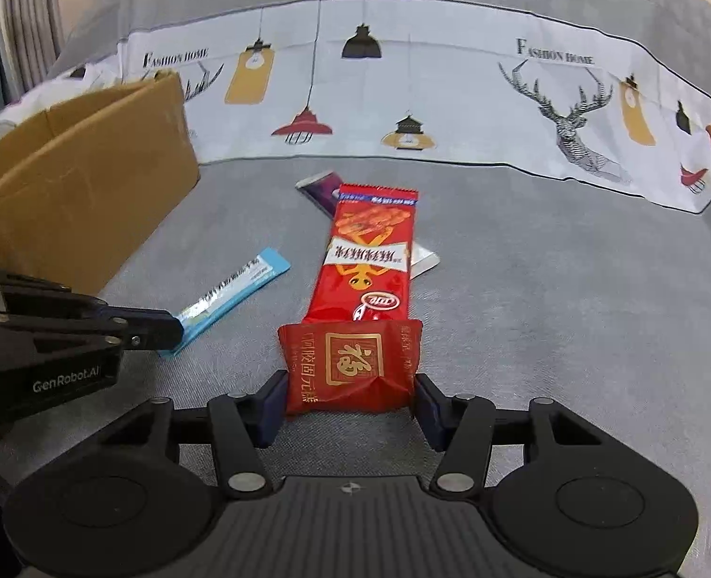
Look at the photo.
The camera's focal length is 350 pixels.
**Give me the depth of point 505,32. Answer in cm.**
39.1

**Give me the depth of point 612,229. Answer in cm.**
28.1

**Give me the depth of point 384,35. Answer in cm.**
41.5

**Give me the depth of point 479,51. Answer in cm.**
40.5

